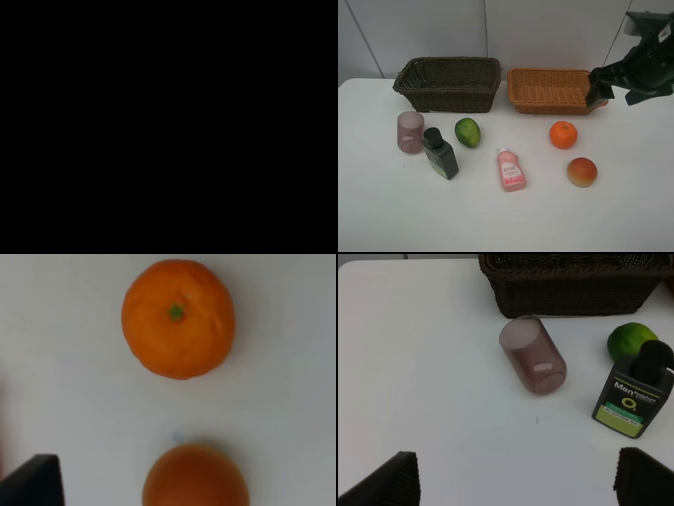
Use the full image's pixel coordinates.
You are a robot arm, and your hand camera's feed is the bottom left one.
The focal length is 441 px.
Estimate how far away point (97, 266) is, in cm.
32.5
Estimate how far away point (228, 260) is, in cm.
31.9
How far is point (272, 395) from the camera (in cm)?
31.1
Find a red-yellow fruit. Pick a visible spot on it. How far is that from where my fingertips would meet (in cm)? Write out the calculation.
Where the fingertips would meet: pixel (214, 474), depth ≈ 12.0 cm
Red-yellow fruit: pixel (195, 491), depth ≈ 25.8 cm
Ahead = object depth − fingertip depth = 25.8 − 12.0 = 13.8 cm
Right of the fingertips ≈ -0.6 cm
Down from the fingertips ≈ 4.5 cm
Total distance = √(ahead² + right² + down²) = √(13.8² + (-0.6)² + 4.5²) = 14.5 cm
